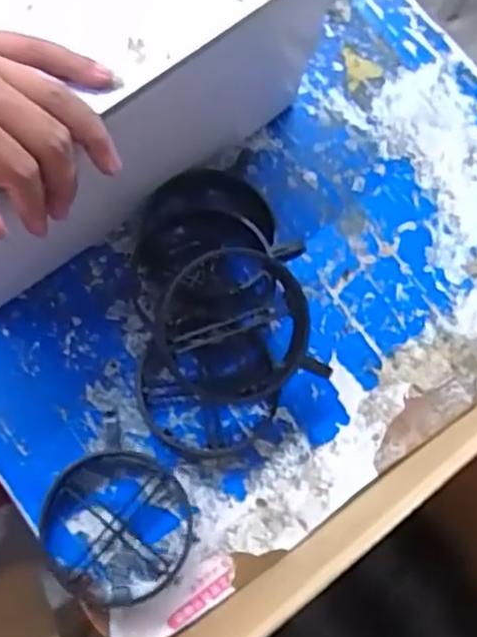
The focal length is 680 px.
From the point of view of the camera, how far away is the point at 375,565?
2.341 ft

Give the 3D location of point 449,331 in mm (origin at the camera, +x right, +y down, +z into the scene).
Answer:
(158, 10, 536)

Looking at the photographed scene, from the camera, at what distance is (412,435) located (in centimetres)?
51.0

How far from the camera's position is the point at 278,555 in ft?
1.555

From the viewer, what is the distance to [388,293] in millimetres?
539

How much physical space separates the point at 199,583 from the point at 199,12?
1.172ft

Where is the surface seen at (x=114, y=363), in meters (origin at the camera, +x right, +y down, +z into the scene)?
(-0.091, 0.033, 0.493)

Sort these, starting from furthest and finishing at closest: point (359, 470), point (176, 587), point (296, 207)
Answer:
point (296, 207) → point (359, 470) → point (176, 587)

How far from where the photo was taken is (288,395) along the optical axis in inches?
19.80

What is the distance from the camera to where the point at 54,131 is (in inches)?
13.41

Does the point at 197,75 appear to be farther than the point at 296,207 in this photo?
No

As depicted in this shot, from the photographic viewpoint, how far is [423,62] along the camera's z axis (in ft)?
1.978

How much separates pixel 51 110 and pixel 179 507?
272 mm

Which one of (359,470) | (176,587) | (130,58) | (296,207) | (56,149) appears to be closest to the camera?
(56,149)

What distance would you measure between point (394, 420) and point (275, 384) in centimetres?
10.9

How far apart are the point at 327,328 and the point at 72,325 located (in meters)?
0.190

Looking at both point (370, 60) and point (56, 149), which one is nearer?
point (56, 149)

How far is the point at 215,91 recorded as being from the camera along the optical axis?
453 mm

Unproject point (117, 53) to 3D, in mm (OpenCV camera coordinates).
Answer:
(-67, -146, 380)

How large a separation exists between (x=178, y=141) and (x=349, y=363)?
0.664ft

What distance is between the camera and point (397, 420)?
0.510 m

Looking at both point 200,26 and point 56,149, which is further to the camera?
point 200,26

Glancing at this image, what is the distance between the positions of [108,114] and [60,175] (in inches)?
1.73
